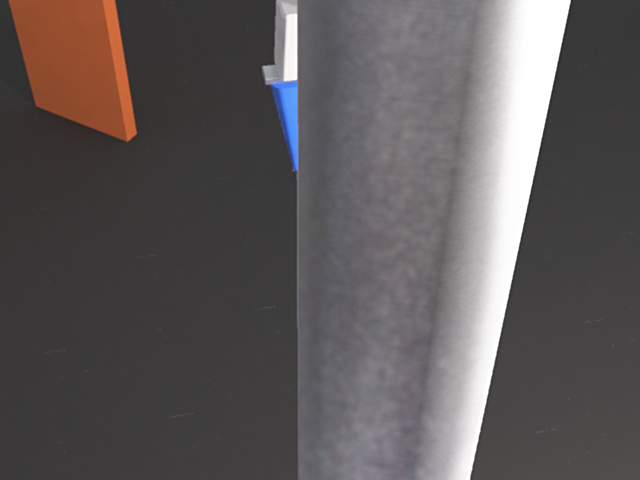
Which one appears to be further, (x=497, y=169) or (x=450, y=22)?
(x=497, y=169)

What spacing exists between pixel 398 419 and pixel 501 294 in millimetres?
56

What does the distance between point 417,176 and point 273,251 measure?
5.542ft

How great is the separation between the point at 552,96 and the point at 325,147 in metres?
2.232

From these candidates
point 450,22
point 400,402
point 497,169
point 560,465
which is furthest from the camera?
point 560,465

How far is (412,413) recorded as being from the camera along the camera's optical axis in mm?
287

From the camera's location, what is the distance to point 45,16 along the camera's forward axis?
6.630ft

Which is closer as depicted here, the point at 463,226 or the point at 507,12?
the point at 507,12

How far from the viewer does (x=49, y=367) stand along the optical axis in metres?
1.676

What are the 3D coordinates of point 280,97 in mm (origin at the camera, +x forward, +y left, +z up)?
(668, 30, 110)

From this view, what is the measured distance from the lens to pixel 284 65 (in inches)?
25.21

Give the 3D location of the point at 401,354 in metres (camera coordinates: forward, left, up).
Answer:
(0.270, -0.025, -0.036)

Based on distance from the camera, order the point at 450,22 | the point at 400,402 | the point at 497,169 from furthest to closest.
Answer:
the point at 400,402 → the point at 497,169 → the point at 450,22

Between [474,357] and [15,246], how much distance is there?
69.95 inches

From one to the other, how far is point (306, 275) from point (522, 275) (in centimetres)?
165.7

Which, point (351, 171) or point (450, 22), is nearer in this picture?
point (450, 22)

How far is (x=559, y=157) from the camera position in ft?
7.092

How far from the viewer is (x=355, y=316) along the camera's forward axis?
0.265 metres

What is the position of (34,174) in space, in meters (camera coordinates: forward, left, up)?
(2.079, 0.684, 0.157)

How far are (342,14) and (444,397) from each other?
0.137 metres

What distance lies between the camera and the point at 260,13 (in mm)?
2624

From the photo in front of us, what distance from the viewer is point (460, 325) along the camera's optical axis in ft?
0.871

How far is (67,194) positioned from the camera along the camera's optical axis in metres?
2.030
